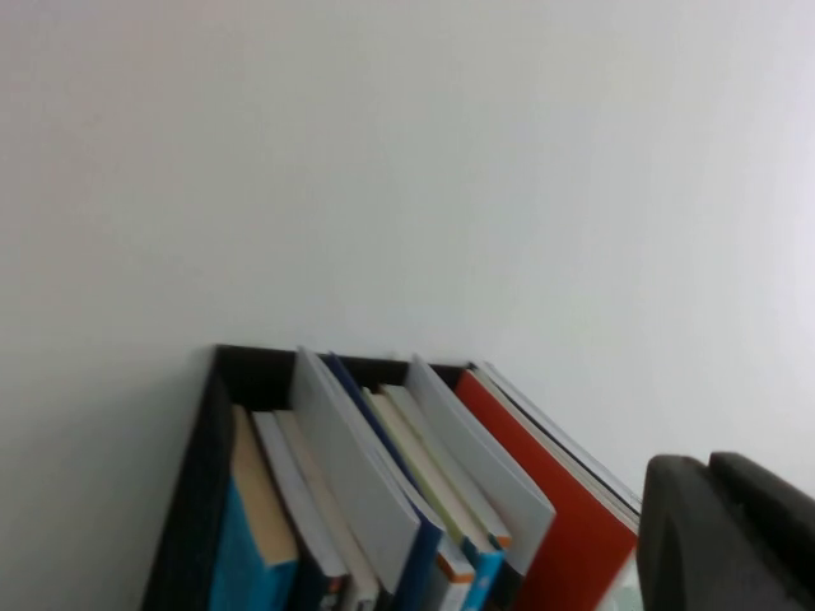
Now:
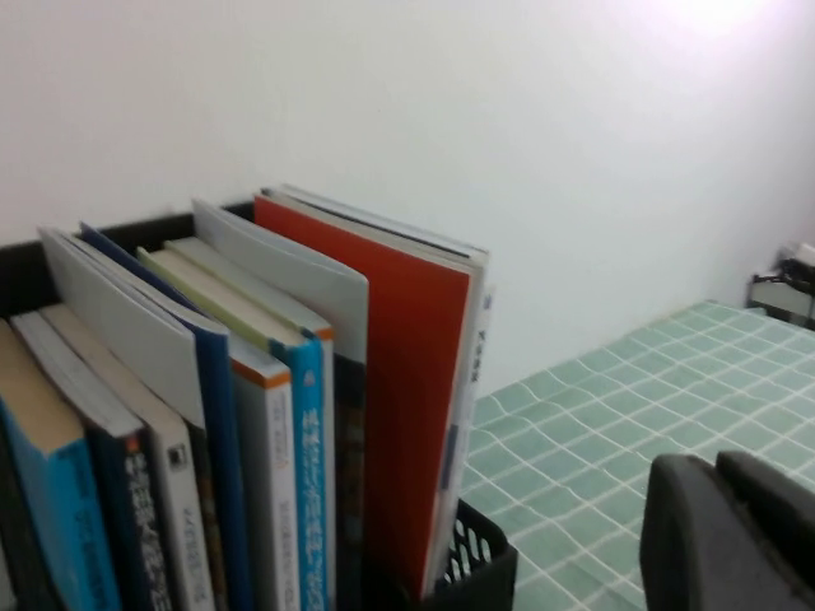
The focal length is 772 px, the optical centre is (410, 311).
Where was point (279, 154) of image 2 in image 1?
[492, 335]
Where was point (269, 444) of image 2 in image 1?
out of view
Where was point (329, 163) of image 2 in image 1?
[528, 352]
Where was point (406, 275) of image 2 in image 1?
[583, 510]
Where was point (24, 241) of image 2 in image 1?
[284, 349]
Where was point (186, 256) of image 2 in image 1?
[399, 409]
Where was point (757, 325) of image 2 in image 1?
out of view
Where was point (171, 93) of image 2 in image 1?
[432, 270]
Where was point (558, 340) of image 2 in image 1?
hidden
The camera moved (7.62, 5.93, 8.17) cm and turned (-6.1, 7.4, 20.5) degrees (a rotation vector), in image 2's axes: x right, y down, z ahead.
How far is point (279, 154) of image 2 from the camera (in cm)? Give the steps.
In image 1: (492, 335)
Lens distortion: small
With the camera's turn undone = (492, 335) rotated by (6.1, -7.4, -20.5) degrees = (383, 242)
Shift in x = 383 - 279 = 104 px
Pixels from centre = 383 - 410 = -27 px
Depth = (focal length * move right - pixels from centre * move ahead) / shift = (772 * 7.62 - (-27) * 8.17) / 104 = (5882.64 - (-220.59)) / 104 = 6103.23 / 104 = 58.7 cm
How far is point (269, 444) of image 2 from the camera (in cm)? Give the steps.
In image 1: out of view, so can't triangulate
Estimated depth ≈ 36.9 cm
